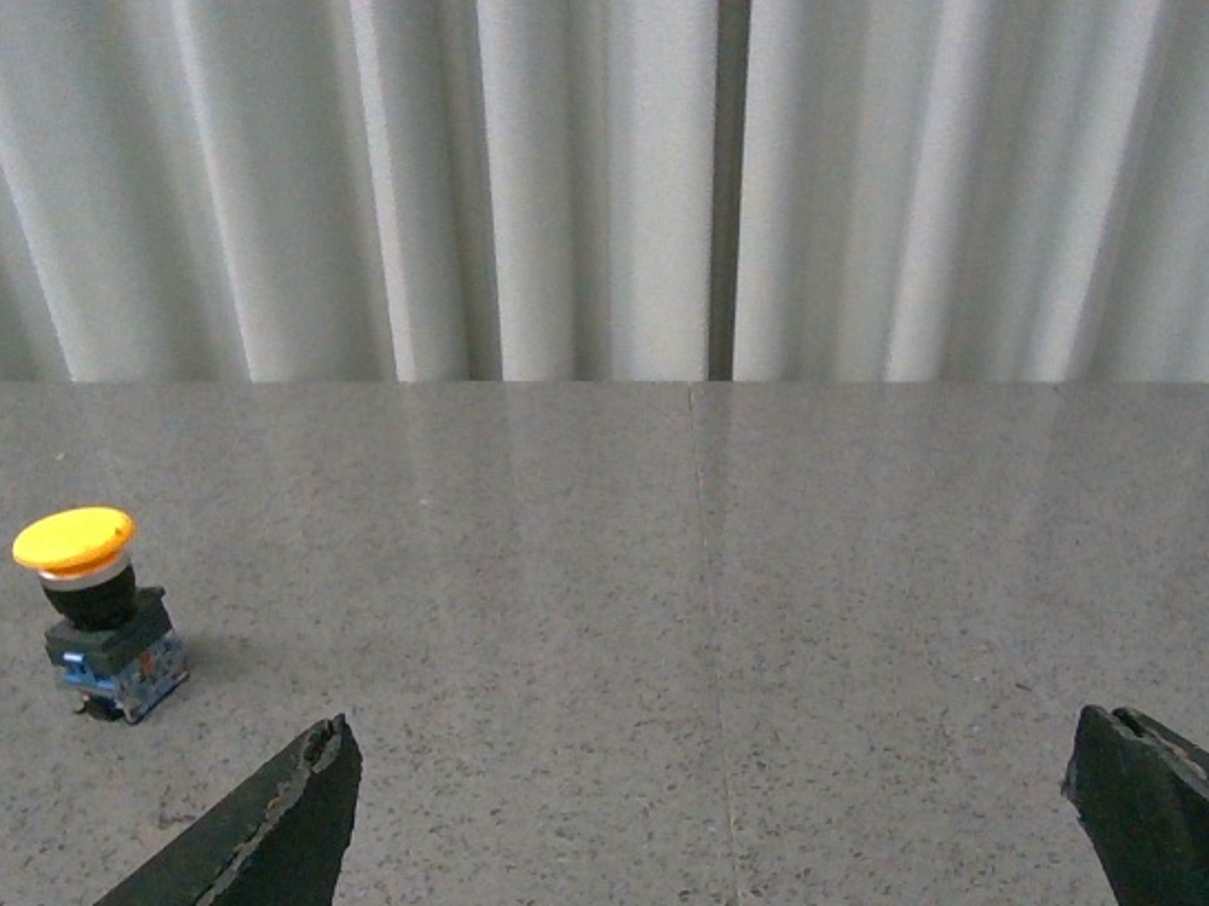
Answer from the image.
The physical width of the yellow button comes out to 1.5 inches.
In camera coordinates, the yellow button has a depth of 12.2 inches.
